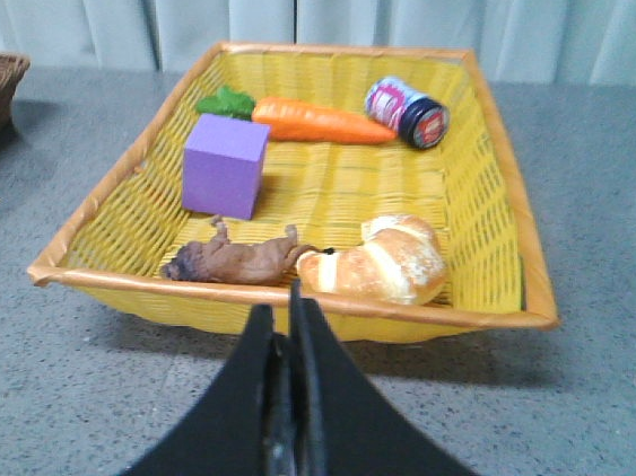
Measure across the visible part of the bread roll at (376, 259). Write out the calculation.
Real span ≈ 9.0 cm
Edge pixels: (298, 259), (442, 259)
Apparent span = 442 − 298 = 144 px
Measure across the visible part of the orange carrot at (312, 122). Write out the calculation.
Real span ≈ 14.1 cm
Edge pixels: (252, 115), (394, 133)
Apparent span = √((394 − 252)² + (133 − 115)²) = 143 px
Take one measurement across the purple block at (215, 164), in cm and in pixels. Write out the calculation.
Real span ≈ 6.1 cm
Edge pixels: (184, 159), (261, 172)
Apparent span = √((261 − 184)² + (172 − 159)²) = 78 px
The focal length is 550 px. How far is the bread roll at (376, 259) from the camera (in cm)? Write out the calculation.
Distance = focal length × real span / apparent span = 550 × 9.0 / 144 = 34.4 cm
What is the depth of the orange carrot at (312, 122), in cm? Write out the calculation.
Distance = focal length × real span / apparent span = 550 × 14.1 / 143 = 54.2 cm
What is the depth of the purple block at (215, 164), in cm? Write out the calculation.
Distance = focal length × real span / apparent span = 550 × 6.1 / 78 = 43.0 cm
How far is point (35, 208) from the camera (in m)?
0.496
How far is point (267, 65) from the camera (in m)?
0.617
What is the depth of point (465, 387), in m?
0.323
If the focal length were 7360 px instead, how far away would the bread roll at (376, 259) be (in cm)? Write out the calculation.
Distance = focal length × real span / apparent span = 7360 × 9.0 / 144 = 460.0 cm
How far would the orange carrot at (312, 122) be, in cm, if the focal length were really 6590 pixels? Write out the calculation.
Distance = focal length × real span / apparent span = 6590 × 14.1 / 143 = 649.8 cm
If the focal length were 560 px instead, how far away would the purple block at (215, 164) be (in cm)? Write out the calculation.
Distance = focal length × real span / apparent span = 560 × 6.1 / 78 = 43.8 cm
